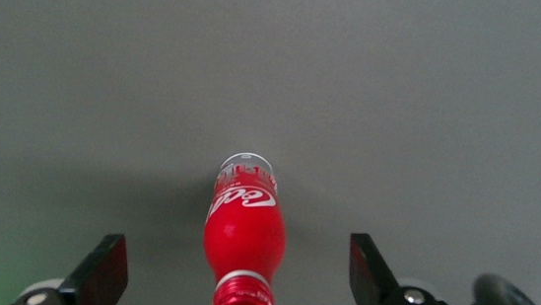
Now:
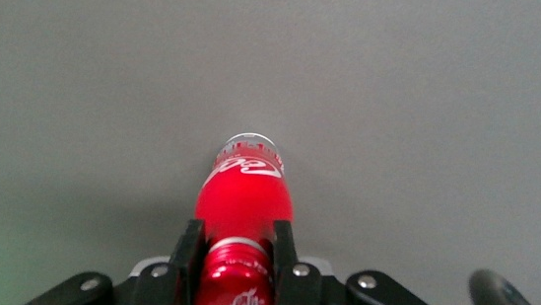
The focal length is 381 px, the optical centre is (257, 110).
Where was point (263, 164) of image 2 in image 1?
[260, 194]
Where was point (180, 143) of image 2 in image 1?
[186, 163]
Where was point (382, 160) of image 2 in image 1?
[366, 176]
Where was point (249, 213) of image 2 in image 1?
[251, 247]
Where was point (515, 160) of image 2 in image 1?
[483, 174]
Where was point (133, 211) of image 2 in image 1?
[145, 223]
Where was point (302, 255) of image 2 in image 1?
[294, 258]
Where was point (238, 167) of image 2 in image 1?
[240, 199]
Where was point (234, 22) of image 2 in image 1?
[233, 56]
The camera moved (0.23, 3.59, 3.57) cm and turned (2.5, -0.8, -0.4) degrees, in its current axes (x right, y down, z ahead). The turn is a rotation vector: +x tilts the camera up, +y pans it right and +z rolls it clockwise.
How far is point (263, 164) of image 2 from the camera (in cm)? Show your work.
Same point in image 1: (260, 194)
Lens distortion: small
Without the rotation = (260, 194) rotated by (-2.5, 0.8, 0.4) degrees = (265, 212)
Disparity in y = 212 - 164 = 48 px
Pixels from centre = 212 - 110 = 102 px
Depth = (focal length * move down - pixels from centre * move ahead) / disparity = (381 * 3.59 - 102 * 3.57) / 48 = (1367.79 - 364.14) / 48 = 1003.65 / 48 = 20.9 cm
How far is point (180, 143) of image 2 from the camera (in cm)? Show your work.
Same point in image 1: (186, 163)
Lens distortion: small
Without the rotation = (186, 163) rotated by (-2.5, 0.8, 0.4) degrees = (191, 179)
Disparity in y = 179 - 143 = 36 px
Pixels from centre = 179 - 110 = 69 px
Depth = (focal length * move down - pixels from centre * move ahead) / disparity = (381 * 3.59 - 69 * 3.57) / 36 = (1367.79 - 246.33) / 36 = 1121.46 / 36 = 31.2 cm
